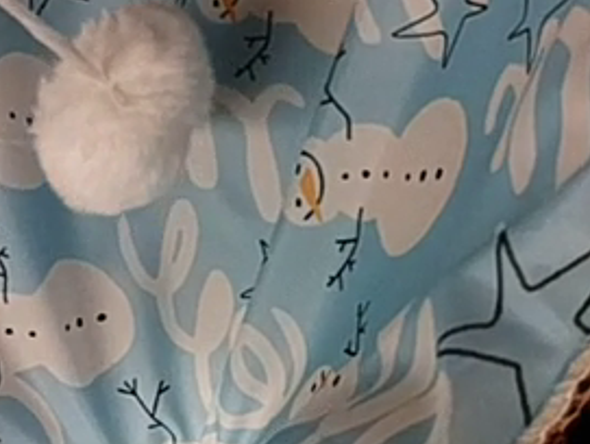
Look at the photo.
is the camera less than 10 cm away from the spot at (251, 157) No
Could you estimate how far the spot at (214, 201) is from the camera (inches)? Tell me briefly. The spot at (214, 201) sits 8.3 in from the camera.
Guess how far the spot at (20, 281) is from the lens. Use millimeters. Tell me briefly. Seen from the camera, the spot at (20, 281) lies at a depth of 186 mm.
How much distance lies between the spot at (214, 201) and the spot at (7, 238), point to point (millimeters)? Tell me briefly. The spot at (214, 201) and the spot at (7, 238) sit about 60 mm from each other.
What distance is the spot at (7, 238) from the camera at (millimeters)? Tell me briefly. The range from the camera to the spot at (7, 238) is 183 mm.
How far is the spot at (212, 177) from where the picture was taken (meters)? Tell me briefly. Along the camera's viewing axis, the spot at (212, 177) is 0.211 m out.
